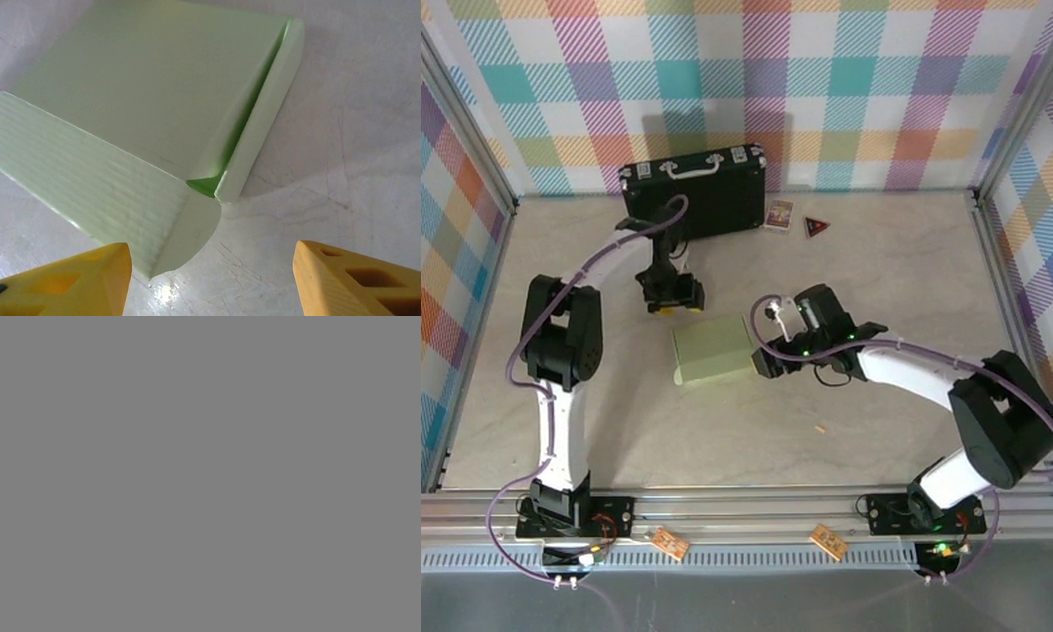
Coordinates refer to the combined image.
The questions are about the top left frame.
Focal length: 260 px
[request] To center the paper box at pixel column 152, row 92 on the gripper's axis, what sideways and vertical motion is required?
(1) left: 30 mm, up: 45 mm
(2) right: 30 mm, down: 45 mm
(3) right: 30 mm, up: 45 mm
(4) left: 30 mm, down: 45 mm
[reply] 1
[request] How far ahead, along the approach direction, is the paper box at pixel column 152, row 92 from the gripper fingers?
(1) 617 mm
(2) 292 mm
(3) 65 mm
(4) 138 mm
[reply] 3
